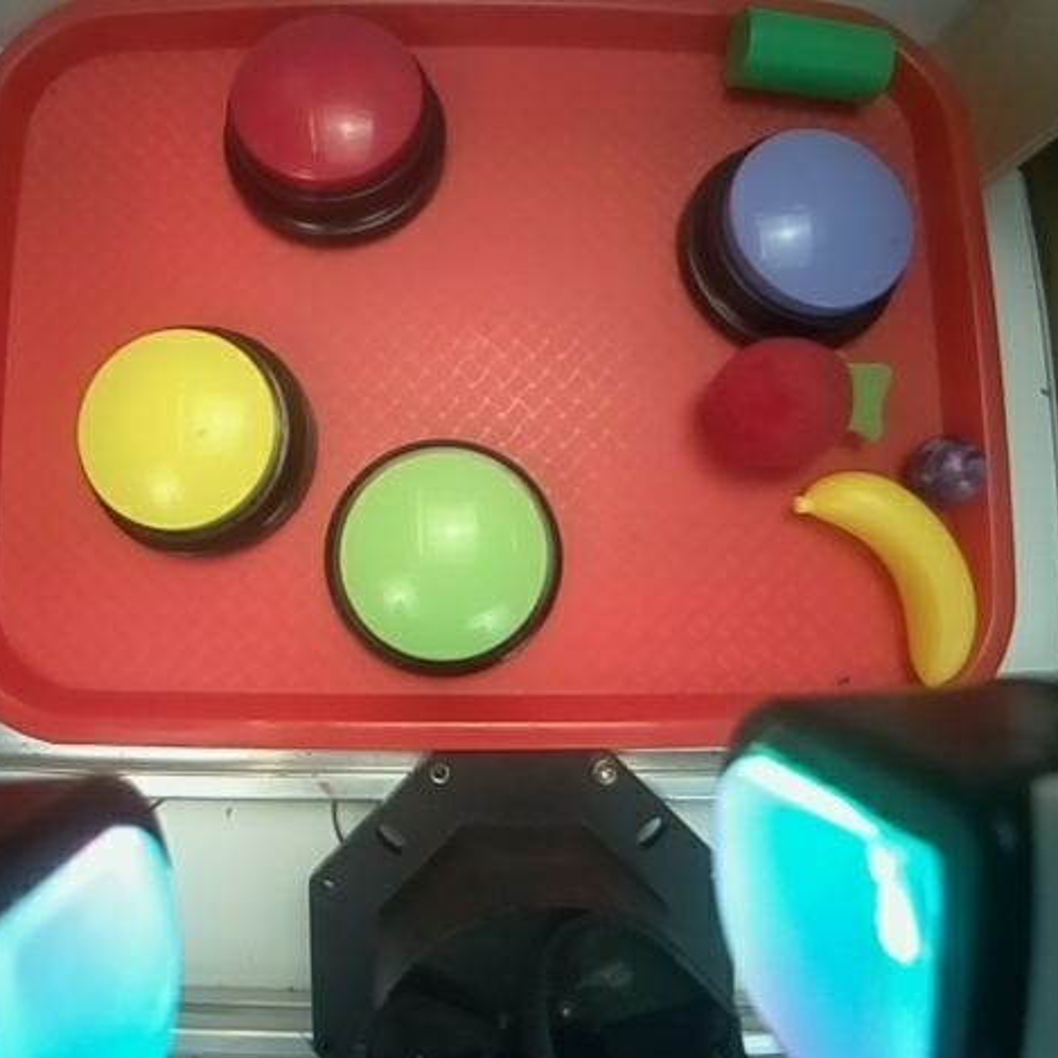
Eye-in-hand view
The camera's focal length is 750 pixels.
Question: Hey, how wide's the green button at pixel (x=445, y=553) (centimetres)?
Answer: Close to 8.0 centimetres.

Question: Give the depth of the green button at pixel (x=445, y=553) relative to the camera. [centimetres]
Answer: 25.2 centimetres or so.

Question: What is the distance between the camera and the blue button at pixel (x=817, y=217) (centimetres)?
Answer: Estimated at 26.4 centimetres.

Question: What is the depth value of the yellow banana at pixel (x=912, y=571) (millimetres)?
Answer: The camera is 276 millimetres from the yellow banana at pixel (x=912, y=571).

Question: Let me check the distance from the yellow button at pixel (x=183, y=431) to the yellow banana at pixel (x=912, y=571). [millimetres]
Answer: Close to 271 millimetres.

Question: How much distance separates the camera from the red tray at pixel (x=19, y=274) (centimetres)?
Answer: The red tray at pixel (x=19, y=274) sits about 28.9 centimetres away.

